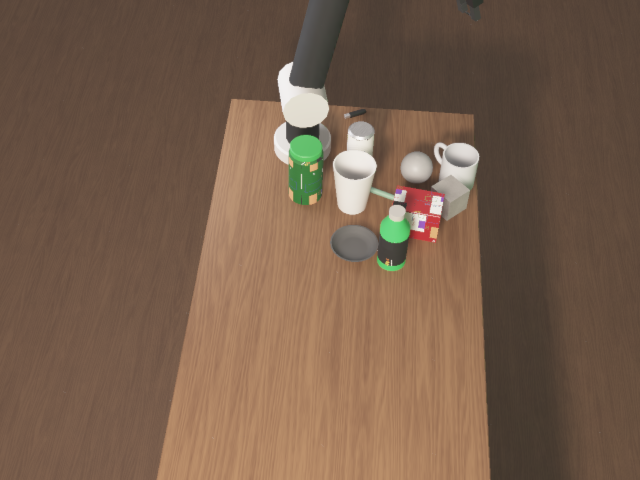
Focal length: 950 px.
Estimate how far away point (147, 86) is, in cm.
324.3
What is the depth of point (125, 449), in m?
2.369
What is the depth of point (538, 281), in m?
2.738
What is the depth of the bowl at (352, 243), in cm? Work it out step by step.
Physical span ~ 9.2 cm
Edge pixels: (330, 243), (377, 243)
Span in the image = 377 - 330 = 47 px
Depth = focal length * physical span / span in the image = 950 * 9.2 / 47 = 186.0 cm
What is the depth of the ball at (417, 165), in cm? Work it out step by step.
Physical span ~ 6.3 cm
Edge pixels: (405, 178), (427, 156)
Span in the image = sqrt((427 - 405)**2 + (178 - 156)**2) = 31 px
Depth = focal length * physical span / span in the image = 950 * 6.3 / 31 = 193.1 cm
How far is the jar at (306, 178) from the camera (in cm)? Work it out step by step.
Physical span ~ 14.6 cm
Edge pixels: (306, 135), (306, 204)
Span in the image = 204 - 135 = 69 px
Depth = focal length * physical span / span in the image = 950 * 14.6 / 69 = 201.0 cm
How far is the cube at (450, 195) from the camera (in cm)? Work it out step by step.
Physical span ~ 7.5 cm
Edge pixels: (441, 180), (460, 211)
Span in the image = sqrt((460 - 441)**2 + (211 - 180)**2) = 36 px
Depth = focal length * physical span / span in the image = 950 * 7.5 / 36 = 197.9 cm
